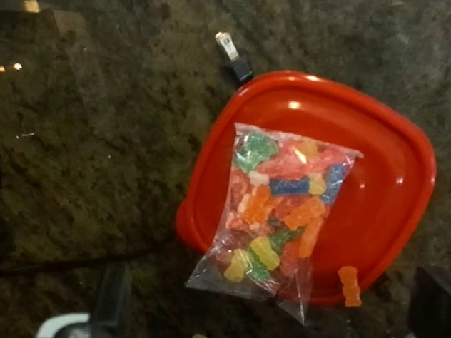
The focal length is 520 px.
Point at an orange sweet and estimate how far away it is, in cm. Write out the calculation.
Pixel: (349, 286)
Edges: (346, 266), (353, 306)
Span in pixels = √((353 − 346)² + (306 − 266)²) = 41 px
Actual span ≈ 3.0 cm
Distance = focal length × actual span ÷ span in pixels = 520 × 3.0 ÷ 41 = 38.0 cm
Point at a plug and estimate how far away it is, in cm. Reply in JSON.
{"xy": [235, 56], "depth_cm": 34.8}
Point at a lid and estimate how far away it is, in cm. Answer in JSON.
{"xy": [379, 199], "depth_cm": 36.5}
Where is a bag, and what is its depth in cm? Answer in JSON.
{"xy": [280, 205], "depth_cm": 35.8}
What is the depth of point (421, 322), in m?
0.153
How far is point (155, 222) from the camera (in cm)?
42.6
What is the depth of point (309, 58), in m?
0.356
